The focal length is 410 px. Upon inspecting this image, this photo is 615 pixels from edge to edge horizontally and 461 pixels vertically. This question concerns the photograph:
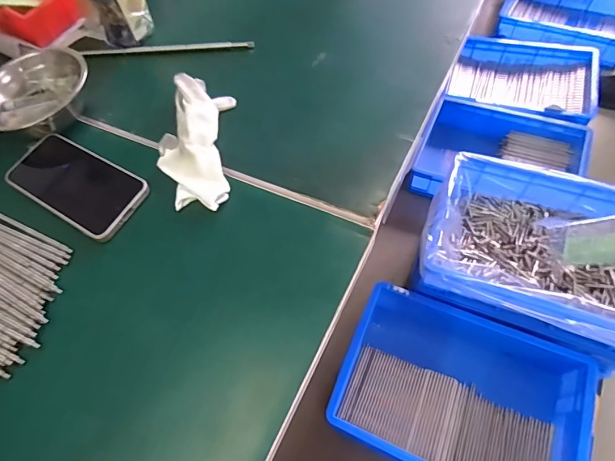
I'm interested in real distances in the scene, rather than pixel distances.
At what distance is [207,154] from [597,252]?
2.513 ft

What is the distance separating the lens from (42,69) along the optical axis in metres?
0.44

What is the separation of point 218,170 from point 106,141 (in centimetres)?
15.7

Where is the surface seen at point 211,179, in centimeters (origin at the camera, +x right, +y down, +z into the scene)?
(-9.4, -4.9, 38.1)

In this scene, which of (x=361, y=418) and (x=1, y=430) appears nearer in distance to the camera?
(x=1, y=430)

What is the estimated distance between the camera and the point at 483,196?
0.96m

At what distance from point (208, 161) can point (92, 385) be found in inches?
8.90

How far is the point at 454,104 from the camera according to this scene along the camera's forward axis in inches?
48.27

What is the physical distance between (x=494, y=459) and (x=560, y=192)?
0.53 m

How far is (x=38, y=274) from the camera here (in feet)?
1.14

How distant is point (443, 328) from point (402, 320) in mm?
100

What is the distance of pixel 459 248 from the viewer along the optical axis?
0.90m

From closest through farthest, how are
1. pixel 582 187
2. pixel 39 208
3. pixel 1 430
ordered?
pixel 1 430, pixel 39 208, pixel 582 187

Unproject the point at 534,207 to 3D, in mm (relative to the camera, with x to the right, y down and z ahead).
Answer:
(472, -50, 932)

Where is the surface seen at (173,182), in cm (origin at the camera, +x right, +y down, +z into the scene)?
(-13.5, -4.8, 39.0)

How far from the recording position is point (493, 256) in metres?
0.89

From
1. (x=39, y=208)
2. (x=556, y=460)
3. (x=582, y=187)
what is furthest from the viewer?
(x=582, y=187)

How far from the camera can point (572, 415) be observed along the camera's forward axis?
784 millimetres

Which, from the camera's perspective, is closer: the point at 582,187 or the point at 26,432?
the point at 26,432

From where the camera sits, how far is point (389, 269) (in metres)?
1.17

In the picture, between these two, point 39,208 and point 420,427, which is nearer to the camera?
point 39,208

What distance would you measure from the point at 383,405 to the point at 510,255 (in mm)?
398

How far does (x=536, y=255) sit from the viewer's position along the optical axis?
87.7 cm
